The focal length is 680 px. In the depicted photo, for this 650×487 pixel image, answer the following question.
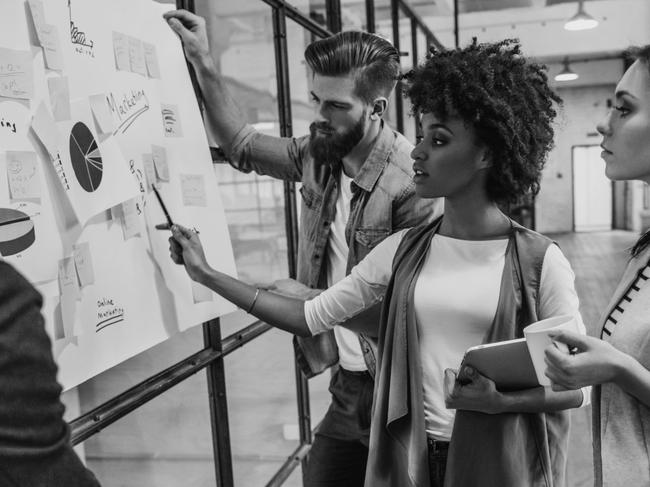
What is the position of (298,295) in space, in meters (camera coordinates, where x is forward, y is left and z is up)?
(1.74, 0.07, -0.13)

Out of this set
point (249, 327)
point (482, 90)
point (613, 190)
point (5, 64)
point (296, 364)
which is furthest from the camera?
point (613, 190)

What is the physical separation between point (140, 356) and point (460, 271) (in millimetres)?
868

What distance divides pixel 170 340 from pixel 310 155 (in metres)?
0.68

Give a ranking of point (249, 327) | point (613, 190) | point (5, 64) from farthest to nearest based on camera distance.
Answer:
point (613, 190) → point (249, 327) → point (5, 64)

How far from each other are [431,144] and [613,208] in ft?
53.5

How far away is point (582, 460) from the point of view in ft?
11.6

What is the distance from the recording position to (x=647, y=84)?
1.13 metres

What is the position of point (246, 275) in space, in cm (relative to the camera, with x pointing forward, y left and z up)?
(337, 39, -16)

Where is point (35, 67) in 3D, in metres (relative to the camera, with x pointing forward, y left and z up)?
(1.24, 0.53, 0.32)

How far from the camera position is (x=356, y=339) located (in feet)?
6.61

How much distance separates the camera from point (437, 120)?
5.07 ft

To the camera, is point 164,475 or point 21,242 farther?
point 164,475

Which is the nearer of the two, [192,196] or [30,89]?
[30,89]

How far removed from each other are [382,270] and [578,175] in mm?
16195

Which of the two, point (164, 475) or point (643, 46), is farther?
point (164, 475)

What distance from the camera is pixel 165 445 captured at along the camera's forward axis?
2.54 m

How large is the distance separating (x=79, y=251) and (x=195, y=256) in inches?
11.6

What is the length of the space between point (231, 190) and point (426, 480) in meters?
1.77

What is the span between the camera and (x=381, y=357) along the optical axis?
5.07 ft

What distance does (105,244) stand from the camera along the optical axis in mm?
1408

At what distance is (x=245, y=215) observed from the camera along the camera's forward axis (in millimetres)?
3176

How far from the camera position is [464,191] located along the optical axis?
1.53 metres
